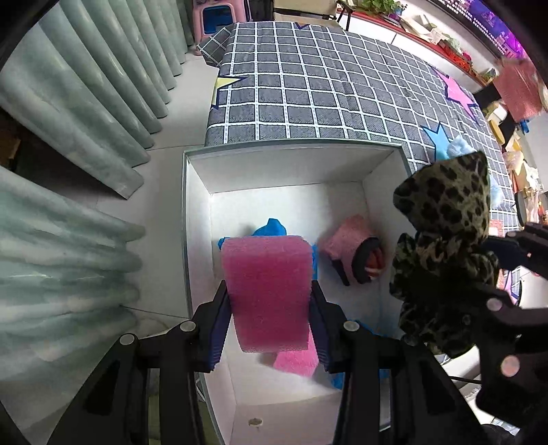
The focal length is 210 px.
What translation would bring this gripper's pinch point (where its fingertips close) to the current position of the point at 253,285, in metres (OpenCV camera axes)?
(-0.007, -0.009, -0.030)

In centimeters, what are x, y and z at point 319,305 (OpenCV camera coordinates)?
(2.4, 3.4, 9.3)

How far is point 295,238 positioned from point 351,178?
0.179 metres

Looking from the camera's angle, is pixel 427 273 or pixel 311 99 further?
pixel 311 99

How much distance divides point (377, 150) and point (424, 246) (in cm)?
14.1

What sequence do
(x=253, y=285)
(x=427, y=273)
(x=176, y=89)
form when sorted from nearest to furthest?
(x=427, y=273) < (x=253, y=285) < (x=176, y=89)

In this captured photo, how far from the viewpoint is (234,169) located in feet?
0.641

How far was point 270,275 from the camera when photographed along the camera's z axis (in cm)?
10.0

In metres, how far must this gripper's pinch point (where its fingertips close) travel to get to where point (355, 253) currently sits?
0.112

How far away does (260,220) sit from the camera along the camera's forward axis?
0.243 m

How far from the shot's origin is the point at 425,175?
0.069 meters

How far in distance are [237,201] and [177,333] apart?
19.1 centimetres

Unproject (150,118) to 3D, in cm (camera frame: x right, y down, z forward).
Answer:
(-54.3, -52.7, 75.0)

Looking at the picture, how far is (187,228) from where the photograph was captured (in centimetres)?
14.9

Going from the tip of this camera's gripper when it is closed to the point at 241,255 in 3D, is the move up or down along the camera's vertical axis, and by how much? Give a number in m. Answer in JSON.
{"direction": "up", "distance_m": 0.024}

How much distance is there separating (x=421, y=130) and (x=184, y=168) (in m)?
0.405

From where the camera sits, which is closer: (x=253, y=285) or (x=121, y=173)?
(x=253, y=285)

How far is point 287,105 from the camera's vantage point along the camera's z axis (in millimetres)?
274

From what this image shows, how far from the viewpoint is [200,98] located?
2.952 feet

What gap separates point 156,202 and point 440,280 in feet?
3.099

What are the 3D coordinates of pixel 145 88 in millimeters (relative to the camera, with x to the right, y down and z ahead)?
(-537, -627, 632)

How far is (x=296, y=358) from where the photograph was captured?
0.199 metres

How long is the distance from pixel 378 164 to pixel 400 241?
0.157 metres

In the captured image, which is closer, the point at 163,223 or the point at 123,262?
the point at 123,262

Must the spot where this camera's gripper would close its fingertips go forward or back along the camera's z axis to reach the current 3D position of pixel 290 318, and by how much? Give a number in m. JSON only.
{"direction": "back", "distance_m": 0.023}

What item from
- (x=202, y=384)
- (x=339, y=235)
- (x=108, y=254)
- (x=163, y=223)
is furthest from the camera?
(x=163, y=223)

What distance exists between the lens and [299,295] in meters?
0.104
